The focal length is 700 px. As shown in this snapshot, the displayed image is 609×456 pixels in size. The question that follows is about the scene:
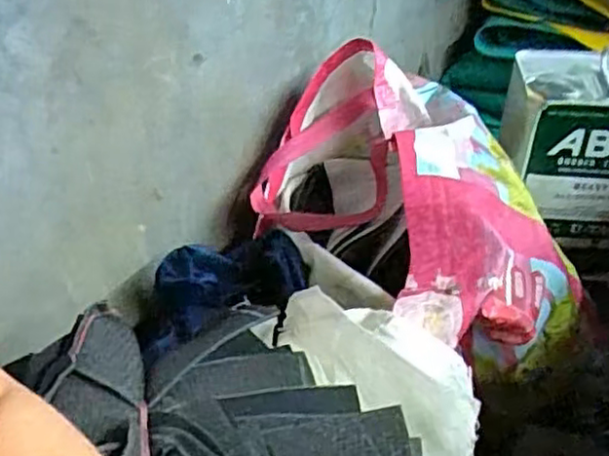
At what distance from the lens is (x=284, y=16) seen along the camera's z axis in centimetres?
68.4

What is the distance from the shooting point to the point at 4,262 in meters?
0.535

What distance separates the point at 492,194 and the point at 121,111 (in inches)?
12.27

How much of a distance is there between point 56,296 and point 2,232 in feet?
0.282

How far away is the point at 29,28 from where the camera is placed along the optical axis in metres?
0.480

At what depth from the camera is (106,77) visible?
0.560 metres

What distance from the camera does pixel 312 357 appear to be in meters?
0.474

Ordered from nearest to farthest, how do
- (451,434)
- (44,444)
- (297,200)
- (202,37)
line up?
1. (44,444)
2. (451,434)
3. (202,37)
4. (297,200)

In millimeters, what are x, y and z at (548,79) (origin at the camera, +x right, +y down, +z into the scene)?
(233, -143, 680)

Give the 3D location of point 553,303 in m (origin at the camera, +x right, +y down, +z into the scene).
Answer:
(0.194, 0.059, 0.557)

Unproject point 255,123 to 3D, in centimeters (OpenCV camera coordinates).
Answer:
(-4.9, -10.5, 70.2)

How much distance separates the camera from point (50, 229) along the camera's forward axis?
1.832ft

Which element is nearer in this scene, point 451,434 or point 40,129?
point 451,434

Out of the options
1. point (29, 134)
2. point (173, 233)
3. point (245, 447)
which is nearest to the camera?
point (245, 447)

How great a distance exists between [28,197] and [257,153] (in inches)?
10.12

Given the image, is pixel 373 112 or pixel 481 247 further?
pixel 373 112

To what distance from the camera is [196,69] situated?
0.623 m

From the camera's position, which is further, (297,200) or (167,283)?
(297,200)

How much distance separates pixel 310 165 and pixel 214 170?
0.120m

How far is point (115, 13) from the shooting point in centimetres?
53.4

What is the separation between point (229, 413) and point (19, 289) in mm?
246

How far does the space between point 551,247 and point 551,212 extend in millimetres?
167

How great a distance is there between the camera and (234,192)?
0.726 meters
